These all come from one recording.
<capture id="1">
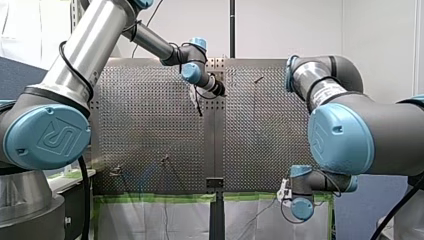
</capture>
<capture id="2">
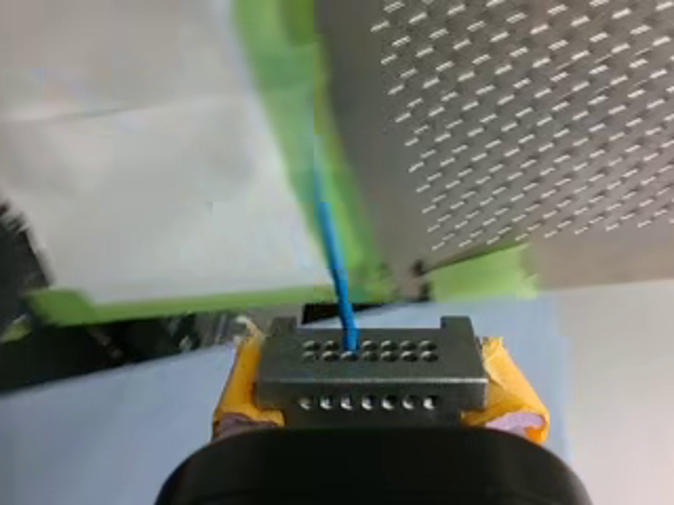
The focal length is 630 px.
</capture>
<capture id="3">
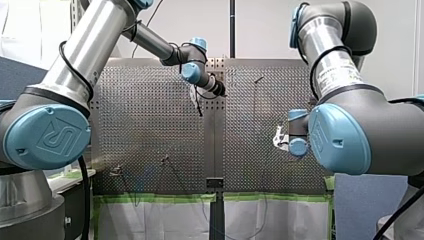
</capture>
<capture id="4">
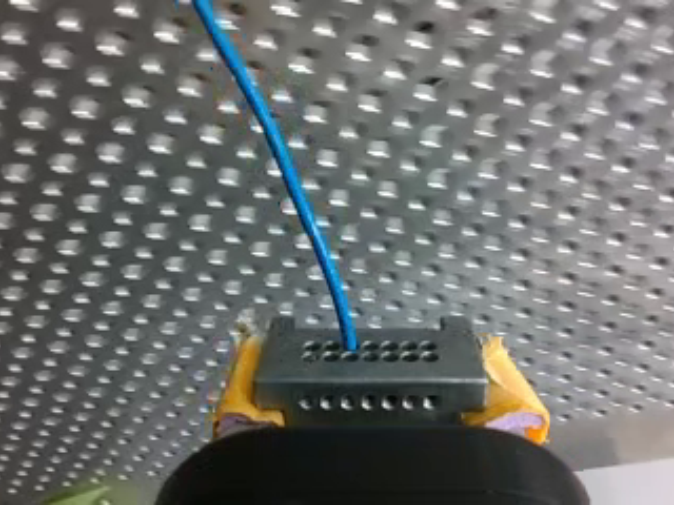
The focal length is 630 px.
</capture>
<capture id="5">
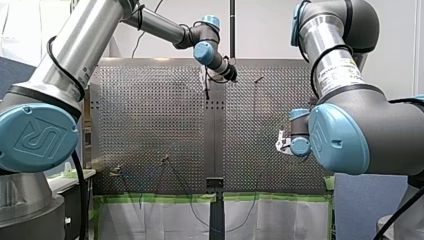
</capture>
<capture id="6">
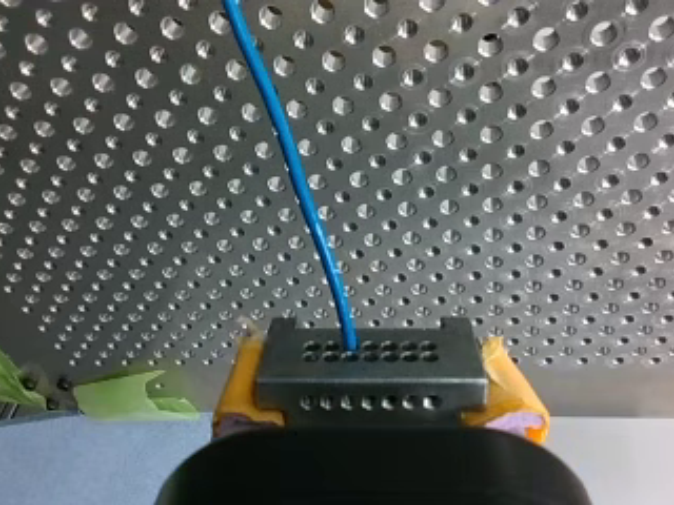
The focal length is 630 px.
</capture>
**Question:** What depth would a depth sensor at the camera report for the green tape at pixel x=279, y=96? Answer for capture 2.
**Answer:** 38.3 cm from the camera.

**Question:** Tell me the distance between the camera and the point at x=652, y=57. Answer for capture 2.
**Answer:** Roughly 33.5 cm from the viewpoint.

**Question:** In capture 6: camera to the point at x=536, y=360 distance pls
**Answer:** I'd say 38.0 cm.

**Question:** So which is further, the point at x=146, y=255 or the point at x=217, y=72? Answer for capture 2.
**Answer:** The point at x=146, y=255.

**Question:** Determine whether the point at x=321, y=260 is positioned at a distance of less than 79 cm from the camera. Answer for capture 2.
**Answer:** yes

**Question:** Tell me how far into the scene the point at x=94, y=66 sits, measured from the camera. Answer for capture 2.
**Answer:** Roughly 39.9 cm from the viewpoint.

